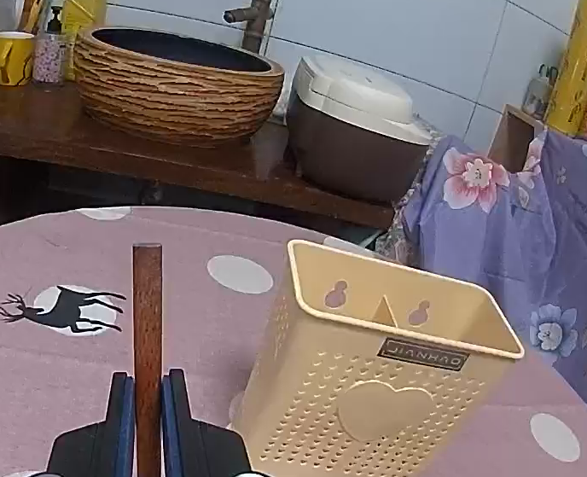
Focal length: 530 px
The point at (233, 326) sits 18.6 inches from the camera.
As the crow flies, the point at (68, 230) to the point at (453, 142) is 29.2 inches.
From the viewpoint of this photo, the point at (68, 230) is 20.5 inches away.
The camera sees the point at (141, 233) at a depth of 22.1 inches.
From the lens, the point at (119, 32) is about 37.3 inches away.
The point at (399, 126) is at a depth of 31.7 inches.
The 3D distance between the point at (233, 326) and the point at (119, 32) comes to 29.2 inches.
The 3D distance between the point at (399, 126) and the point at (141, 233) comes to 17.7 inches.
